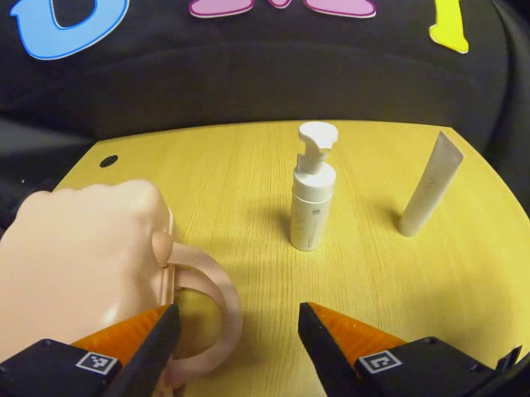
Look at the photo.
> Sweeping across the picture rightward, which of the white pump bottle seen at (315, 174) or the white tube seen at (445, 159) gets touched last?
the white tube
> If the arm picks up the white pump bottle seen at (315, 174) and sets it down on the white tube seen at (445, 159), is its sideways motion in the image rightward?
yes
